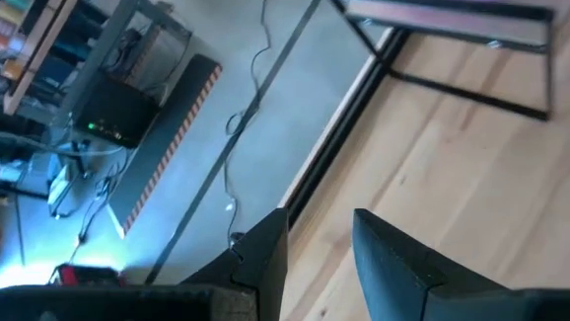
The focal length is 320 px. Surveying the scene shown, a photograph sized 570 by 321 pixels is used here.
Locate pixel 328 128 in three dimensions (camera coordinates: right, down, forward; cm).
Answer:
(6.6, -4.7, 48.2)

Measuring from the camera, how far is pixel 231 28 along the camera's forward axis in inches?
98.76

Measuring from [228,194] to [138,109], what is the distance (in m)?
1.293

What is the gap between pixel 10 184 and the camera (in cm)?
332.7

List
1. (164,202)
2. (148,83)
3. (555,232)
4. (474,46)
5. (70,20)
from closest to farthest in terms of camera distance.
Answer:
(555,232) < (474,46) < (164,202) < (70,20) < (148,83)

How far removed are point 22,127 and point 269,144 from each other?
7.638ft

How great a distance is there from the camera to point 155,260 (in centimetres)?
211.1

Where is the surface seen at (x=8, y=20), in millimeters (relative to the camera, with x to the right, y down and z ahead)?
(-1803, -912, 2145)

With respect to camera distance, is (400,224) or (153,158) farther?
(153,158)

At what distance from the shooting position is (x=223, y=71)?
2.362 m

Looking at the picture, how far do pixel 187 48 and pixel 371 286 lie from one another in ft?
9.940

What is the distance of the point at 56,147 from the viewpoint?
302.9cm

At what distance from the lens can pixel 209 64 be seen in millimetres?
2494

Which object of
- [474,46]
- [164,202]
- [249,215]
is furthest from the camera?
[164,202]

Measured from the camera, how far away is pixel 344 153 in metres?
0.469

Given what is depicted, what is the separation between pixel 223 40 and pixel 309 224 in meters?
2.341

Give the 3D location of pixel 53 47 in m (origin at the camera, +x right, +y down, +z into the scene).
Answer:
(-1.743, -0.847, 2.458)

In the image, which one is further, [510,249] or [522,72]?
[522,72]

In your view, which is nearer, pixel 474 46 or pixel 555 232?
pixel 555 232

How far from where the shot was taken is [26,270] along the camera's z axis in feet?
11.073

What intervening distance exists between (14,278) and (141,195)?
2339 mm

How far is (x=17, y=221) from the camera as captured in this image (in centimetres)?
408.4

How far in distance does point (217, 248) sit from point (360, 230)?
5.960 feet
